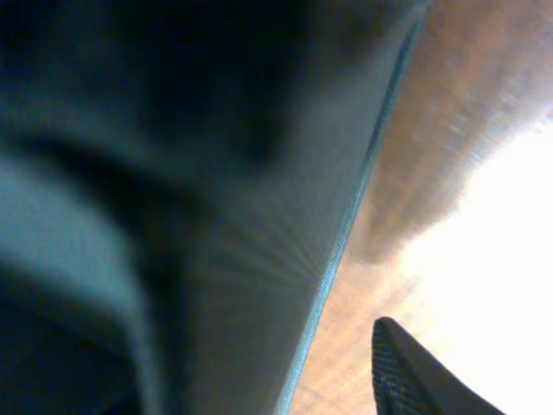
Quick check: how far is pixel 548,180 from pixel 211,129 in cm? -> Looks like 7.8 cm.
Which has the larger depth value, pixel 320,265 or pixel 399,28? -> The more distant is pixel 320,265.
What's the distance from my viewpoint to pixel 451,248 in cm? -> Maybe 9.4 cm.
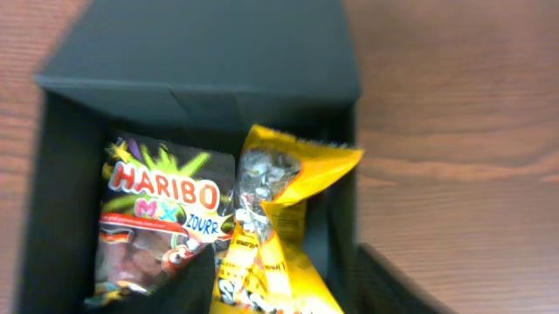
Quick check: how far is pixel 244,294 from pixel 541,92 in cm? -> Looks like 33.5 cm.
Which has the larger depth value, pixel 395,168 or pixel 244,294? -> The more distant is pixel 395,168.
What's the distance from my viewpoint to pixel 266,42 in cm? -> Maybe 20.4 cm.
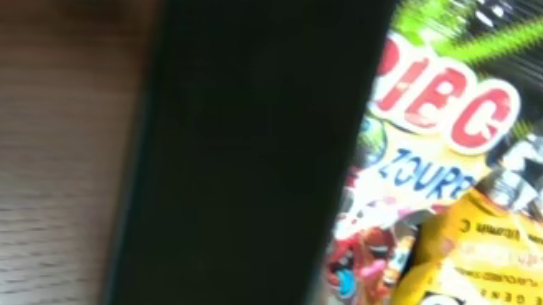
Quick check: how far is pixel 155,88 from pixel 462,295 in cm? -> Looks like 13.4 cm.
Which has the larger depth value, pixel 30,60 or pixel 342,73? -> The more distant is pixel 30,60.
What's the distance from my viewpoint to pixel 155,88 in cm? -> Maybe 14.6 cm.
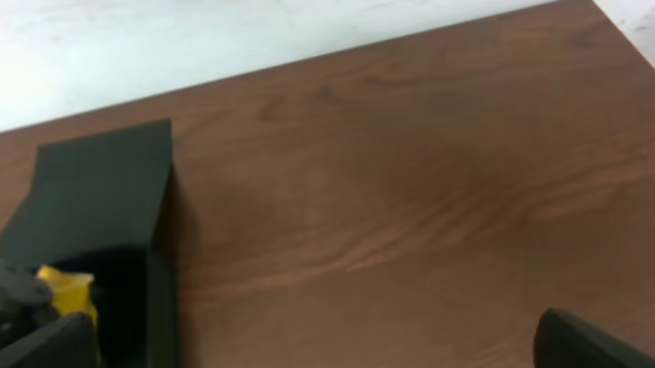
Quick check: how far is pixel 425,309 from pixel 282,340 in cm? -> Looks like 15.9 cm.
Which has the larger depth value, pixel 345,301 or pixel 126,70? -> The more distant is pixel 126,70.
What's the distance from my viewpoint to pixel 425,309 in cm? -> Maybe 53.3 cm.
